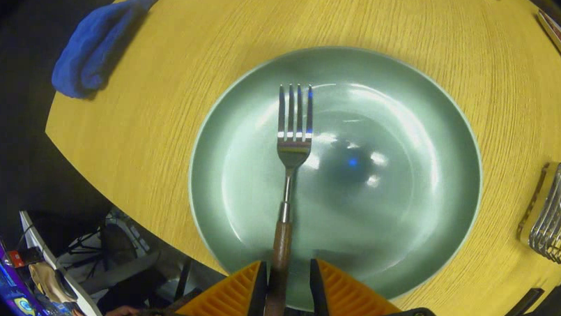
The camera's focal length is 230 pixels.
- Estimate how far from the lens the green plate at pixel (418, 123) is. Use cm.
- 14.7 cm
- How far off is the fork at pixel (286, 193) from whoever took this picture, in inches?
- 6.1 in
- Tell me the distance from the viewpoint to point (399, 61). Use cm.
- 12.4 cm
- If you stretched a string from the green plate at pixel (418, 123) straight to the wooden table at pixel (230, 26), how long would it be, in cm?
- 20.9 cm
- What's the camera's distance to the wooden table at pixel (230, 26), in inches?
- 7.9 in
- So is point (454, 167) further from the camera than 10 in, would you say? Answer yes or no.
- no
